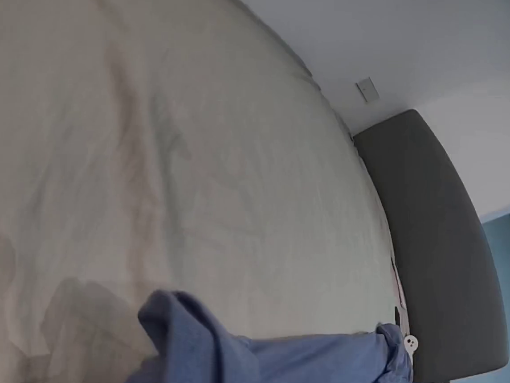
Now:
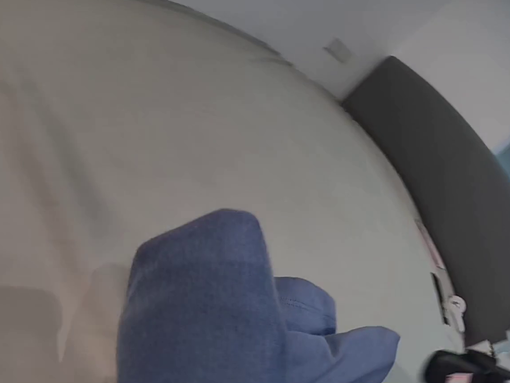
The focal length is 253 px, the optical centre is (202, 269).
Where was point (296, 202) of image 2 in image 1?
[307, 201]
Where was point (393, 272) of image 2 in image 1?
[367, 293]
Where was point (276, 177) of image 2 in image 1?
[295, 175]
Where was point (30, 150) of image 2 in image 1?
[112, 68]
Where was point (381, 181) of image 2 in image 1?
[370, 216]
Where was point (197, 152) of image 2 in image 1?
[242, 129]
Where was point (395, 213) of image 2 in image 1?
[377, 247]
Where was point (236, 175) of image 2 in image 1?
[267, 160]
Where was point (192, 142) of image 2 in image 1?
[239, 119]
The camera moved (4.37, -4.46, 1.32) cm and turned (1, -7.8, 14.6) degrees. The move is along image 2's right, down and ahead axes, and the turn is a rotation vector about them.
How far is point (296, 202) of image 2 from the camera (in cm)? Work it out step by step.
Same point in image 1: (307, 201)
Lens distortion: too large to triangulate
Depth ~ 29.5 cm
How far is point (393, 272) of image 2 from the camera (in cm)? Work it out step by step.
Same point in image 1: (367, 293)
Lens distortion: too large to triangulate
Depth ~ 39.8 cm
